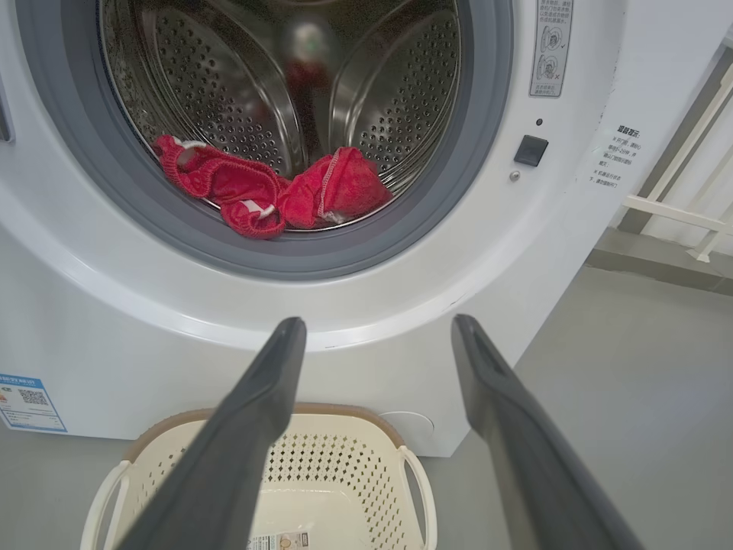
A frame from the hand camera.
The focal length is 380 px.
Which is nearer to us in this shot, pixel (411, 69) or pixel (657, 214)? pixel (411, 69)
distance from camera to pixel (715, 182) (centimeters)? 113.5
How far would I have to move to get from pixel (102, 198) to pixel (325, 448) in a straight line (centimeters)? 35.1
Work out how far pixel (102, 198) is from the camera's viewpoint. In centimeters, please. 29.1
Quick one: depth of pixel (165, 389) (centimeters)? 40.4
